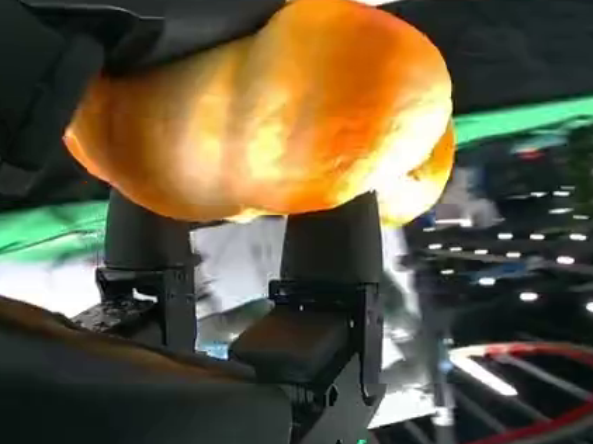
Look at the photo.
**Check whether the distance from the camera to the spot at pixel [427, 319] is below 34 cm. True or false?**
False

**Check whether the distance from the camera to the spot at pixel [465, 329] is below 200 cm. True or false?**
False

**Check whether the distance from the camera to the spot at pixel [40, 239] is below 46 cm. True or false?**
False

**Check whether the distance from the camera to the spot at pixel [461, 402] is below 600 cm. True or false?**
True

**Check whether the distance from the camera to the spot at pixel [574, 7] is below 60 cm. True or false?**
False

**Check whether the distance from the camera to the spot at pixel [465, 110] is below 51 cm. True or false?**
False

